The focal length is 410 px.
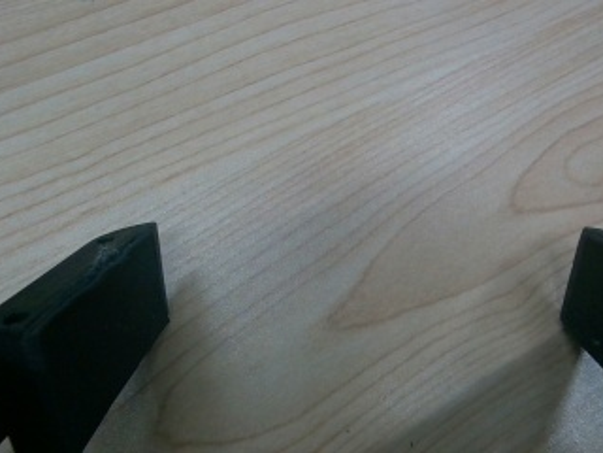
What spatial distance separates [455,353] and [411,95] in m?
0.07

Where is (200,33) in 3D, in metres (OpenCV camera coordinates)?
(-0.033, -0.064, 0.136)

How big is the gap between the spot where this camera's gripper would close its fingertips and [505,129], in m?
0.06

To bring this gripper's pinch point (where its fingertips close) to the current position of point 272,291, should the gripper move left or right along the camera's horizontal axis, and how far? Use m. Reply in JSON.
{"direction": "left", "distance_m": 0.023}

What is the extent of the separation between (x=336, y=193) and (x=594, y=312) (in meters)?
0.06

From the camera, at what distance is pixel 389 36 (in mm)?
132

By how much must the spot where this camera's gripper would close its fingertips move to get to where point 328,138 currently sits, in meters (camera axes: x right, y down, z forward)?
(-0.009, -0.033, 0.004)

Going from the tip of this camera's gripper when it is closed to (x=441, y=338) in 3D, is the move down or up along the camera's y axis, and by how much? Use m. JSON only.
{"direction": "down", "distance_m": 0.018}

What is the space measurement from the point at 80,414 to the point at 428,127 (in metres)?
0.10

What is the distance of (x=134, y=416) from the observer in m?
0.09

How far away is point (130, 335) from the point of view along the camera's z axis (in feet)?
0.24

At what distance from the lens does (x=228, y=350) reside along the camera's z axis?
0.09 m

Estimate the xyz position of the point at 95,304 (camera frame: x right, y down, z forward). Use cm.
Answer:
(-3.2, 1.2, 6.5)

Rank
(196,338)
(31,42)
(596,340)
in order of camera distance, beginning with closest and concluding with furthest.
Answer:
(596,340), (196,338), (31,42)

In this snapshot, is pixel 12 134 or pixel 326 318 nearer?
pixel 326 318

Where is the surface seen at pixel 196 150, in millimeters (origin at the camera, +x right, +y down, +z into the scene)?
(-29, -21, 117)

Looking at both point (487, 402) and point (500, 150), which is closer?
point (487, 402)

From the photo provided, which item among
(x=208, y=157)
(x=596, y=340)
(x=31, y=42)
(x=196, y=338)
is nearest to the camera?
(x=596, y=340)

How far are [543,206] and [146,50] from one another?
0.13 metres

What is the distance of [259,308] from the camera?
0.10 metres

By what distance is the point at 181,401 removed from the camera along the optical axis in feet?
0.29

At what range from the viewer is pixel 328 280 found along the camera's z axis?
9.9 centimetres

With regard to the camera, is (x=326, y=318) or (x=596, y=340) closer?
(x=596, y=340)

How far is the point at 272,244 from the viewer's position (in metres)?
0.10

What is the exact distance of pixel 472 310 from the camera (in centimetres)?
9.4

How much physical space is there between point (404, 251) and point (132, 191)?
0.241ft
